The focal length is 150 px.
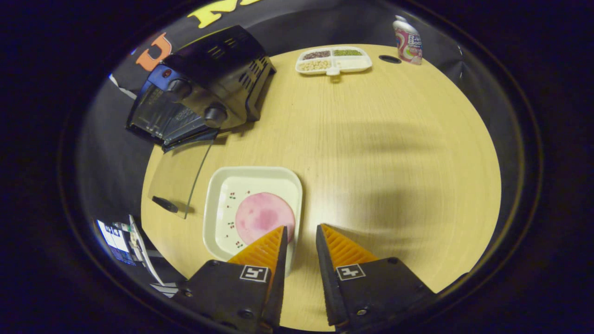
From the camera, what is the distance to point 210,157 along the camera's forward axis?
0.823ft

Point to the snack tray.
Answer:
(334, 60)

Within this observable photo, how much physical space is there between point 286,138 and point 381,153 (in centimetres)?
12.4

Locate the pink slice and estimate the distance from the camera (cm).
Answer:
[264,217], 15.8 cm

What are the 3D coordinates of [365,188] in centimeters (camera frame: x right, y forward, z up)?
(6.8, 13.9, -2.1)

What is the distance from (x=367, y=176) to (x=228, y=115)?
20.1 centimetres

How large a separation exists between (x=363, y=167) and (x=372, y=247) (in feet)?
0.32

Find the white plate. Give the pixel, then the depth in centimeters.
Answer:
(222,185), 20.2 centimeters

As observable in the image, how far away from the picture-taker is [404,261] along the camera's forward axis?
95 mm

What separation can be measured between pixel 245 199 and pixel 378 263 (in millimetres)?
163

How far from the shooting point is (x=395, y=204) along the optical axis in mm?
122

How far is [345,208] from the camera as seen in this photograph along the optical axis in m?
0.14

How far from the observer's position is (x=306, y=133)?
0.19 metres

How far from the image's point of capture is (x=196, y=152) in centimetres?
27.6

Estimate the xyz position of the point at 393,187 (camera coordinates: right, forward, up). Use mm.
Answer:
(97, 128, -20)

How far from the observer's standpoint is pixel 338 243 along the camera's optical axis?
0.342ft

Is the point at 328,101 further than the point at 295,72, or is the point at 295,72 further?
the point at 295,72

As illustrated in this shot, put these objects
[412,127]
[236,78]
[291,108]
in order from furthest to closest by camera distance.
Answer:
[291,108] → [236,78] → [412,127]

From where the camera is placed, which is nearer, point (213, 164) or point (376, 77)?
point (376, 77)

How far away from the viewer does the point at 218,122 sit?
0.576 feet
